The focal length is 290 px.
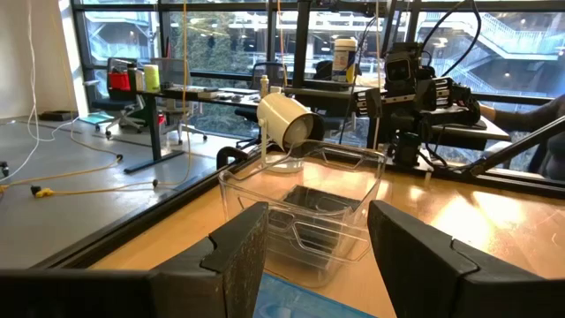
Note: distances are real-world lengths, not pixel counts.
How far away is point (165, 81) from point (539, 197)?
253.4 centimetres

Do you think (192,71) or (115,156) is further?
(192,71)

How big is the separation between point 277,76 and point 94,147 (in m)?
2.211

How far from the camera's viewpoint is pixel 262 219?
88 mm

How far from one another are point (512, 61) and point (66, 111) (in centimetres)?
530.5

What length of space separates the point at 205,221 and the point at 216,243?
1.314 ft

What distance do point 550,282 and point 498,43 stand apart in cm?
323.5

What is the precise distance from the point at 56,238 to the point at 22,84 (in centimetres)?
301.5

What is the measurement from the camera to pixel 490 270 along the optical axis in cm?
5.6

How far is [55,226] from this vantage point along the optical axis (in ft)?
5.876

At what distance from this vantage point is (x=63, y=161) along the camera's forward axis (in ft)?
9.079

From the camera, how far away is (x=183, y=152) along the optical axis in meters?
3.208

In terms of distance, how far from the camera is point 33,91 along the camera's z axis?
3.589 m

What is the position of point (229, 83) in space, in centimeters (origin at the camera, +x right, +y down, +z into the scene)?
(-67.7, -96.3, 351.3)

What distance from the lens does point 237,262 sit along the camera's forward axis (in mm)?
66

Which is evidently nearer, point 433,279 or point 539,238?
point 433,279

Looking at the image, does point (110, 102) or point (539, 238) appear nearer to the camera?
point (539, 238)

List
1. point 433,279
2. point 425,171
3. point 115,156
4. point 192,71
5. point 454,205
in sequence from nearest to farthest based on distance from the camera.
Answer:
1. point 433,279
2. point 454,205
3. point 425,171
4. point 115,156
5. point 192,71

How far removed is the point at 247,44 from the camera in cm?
336.0

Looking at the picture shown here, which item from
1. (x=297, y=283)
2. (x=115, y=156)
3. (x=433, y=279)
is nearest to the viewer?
(x=433, y=279)

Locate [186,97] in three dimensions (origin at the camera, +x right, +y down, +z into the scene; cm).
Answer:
(-74.8, -48.8, 217.0)

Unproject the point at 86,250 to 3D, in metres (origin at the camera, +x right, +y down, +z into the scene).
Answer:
(-0.243, 0.108, 0.346)

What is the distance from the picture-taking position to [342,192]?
58.6cm
